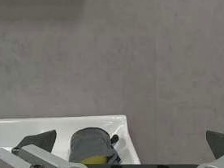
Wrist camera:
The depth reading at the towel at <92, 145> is 66.7 cm.
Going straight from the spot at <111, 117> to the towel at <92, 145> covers 16.2 cm.
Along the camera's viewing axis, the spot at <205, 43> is 84.1 cm out.
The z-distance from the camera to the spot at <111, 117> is 81.8 cm.
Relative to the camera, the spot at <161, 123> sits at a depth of 86.2 cm.
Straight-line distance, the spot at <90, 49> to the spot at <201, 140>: 38.9 cm.
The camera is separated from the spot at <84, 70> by 82.3 cm.
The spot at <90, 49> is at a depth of 81.8 cm.
